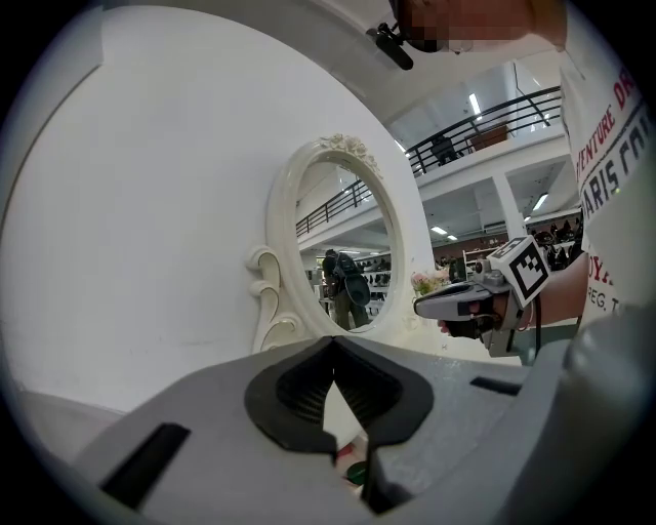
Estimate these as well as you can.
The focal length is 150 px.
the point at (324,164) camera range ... 44.6 centimetres
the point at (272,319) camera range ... 27.1 centimetres
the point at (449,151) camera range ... 224.8 centimetres
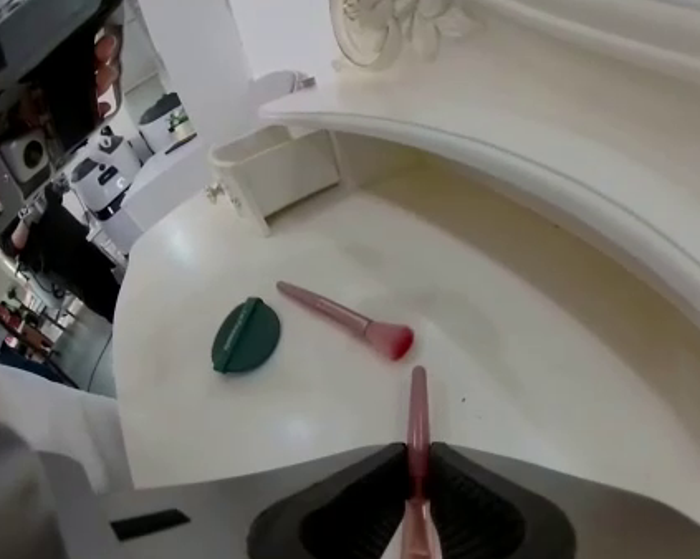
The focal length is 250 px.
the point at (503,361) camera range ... 11.5 centimetres
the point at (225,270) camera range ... 24.6 centimetres
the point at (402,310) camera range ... 15.8 centimetres
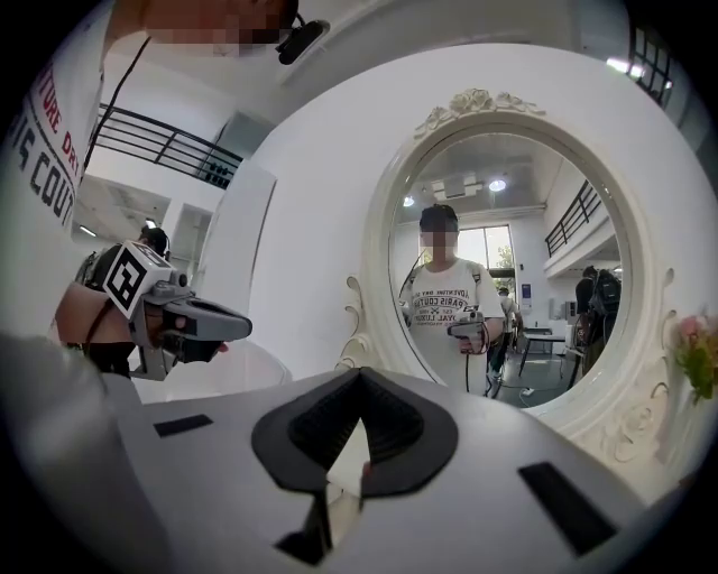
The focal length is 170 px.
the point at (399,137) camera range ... 40.1 centimetres
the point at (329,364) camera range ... 42.7 centimetres
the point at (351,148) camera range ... 53.2 centimetres
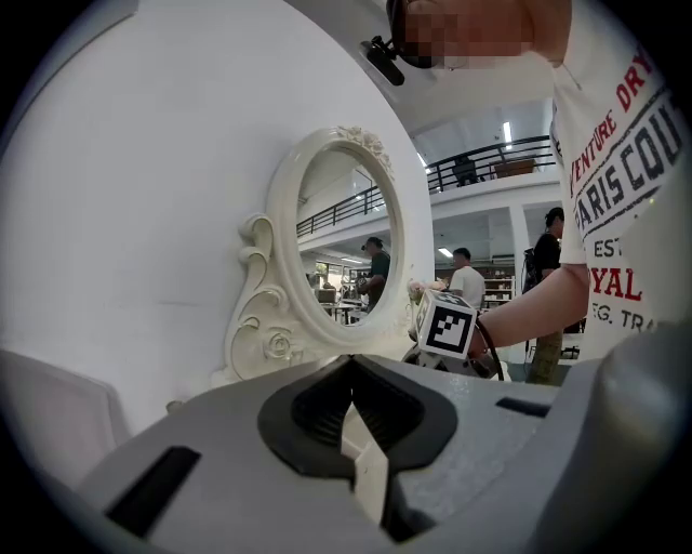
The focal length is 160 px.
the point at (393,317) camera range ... 58.5 centimetres
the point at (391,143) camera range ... 70.4 centimetres
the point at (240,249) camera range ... 28.1 centimetres
